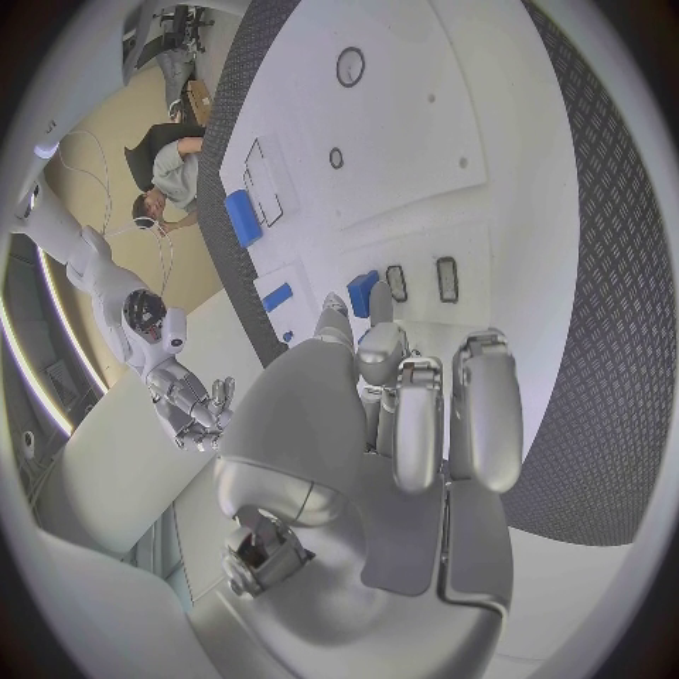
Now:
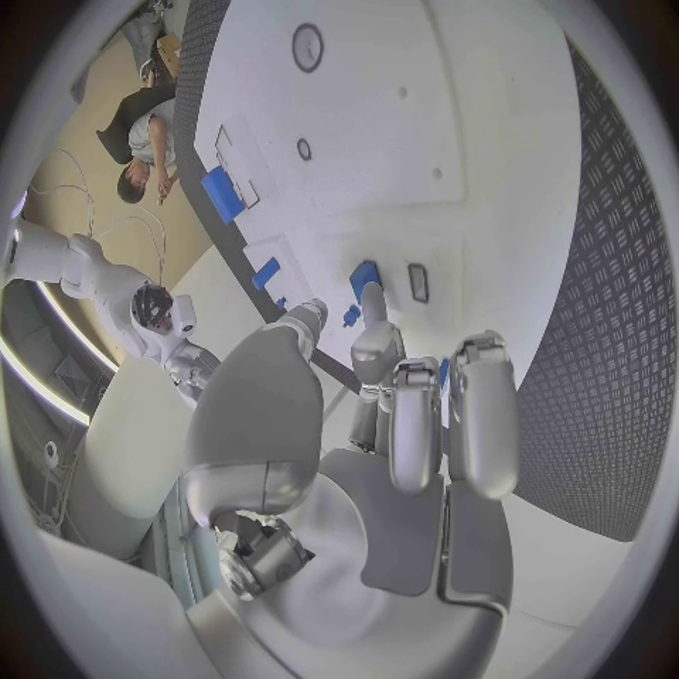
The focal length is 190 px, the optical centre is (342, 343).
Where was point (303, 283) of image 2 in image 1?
[315, 311]
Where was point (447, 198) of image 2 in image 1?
[473, 183]
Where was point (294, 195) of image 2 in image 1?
[318, 209]
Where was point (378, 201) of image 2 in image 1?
[407, 197]
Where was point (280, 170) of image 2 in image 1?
[307, 184]
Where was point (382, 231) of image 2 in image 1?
[409, 230]
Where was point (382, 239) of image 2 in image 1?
[409, 239]
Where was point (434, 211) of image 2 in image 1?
[461, 201]
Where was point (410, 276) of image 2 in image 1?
[439, 273]
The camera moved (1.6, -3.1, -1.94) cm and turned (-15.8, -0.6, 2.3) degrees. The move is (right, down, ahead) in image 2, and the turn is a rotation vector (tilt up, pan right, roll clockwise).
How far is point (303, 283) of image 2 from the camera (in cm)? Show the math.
Match in image 1: (315, 311)
Lens distortion: too large to triangulate
Depth ≈ 23.1 cm
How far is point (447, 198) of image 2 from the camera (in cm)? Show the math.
Match in image 1: (473, 183)
Lens distortion: too large to triangulate
Depth ≈ 6.6 cm
